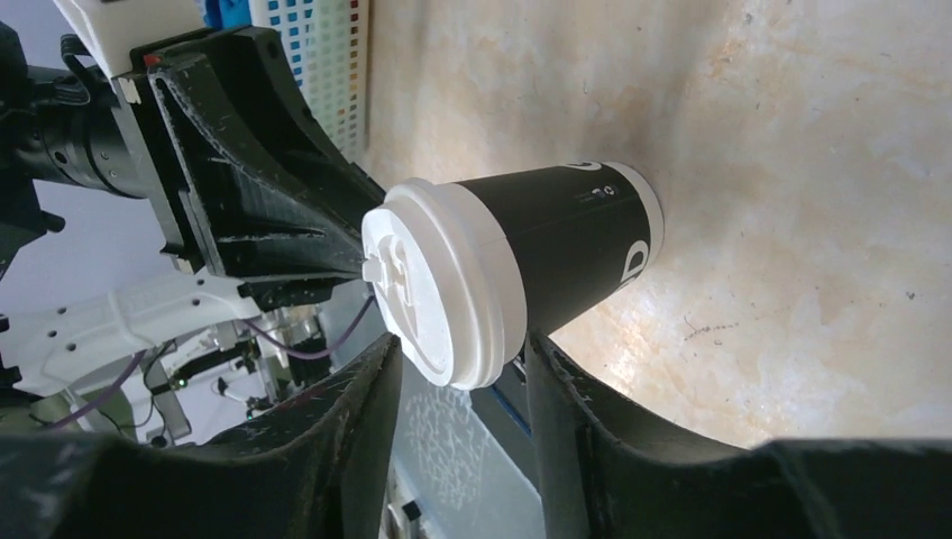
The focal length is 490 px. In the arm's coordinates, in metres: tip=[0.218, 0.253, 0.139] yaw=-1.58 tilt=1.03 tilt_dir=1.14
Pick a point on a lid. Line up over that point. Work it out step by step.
Lid: at (432, 282)
Where the gripper would land: (710, 241)
Error right in the picture ≈ -0.025 m
Error up in the picture ≈ 0.007 m (as if seen from straight overhead; perspective puts the point's pixel below the landing spot)
Picture right, in the arm's axes = (cos(yaw), sin(yaw)) = (cos(-1.58), sin(-1.58)) = (-0.009, -1.000)
Picture up, in the arm's axes = (-sin(yaw), cos(yaw)) = (1.000, -0.009)
Move = error right × picture right + error up × picture up = -0.025 × (-0.009, -1.000) + 0.007 × (1.000, -0.009) = (0.007, 0.025) m
Target = tip + move = (0.218, 0.253) + (0.007, 0.025) = (0.225, 0.278) m
Length of the move = √(0.007² + 0.025²) = 0.026 m
Lined up before moving (within 0.02 m)? 0.026 ≥ 0.02, so no
